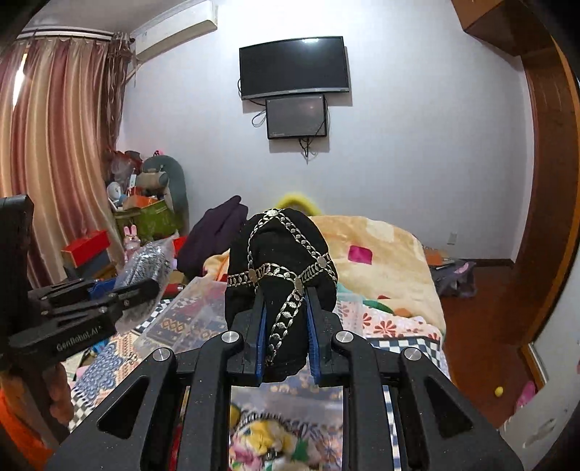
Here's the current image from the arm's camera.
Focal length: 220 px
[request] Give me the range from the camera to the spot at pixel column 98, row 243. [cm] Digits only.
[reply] 87.6
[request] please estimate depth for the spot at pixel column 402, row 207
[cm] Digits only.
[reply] 143.8
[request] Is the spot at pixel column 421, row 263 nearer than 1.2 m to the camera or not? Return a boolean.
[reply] true
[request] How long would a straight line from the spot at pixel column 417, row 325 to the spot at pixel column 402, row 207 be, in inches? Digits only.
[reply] 53.0
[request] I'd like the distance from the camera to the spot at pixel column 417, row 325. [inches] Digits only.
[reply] 12.2
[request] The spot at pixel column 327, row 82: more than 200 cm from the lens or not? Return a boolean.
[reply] false
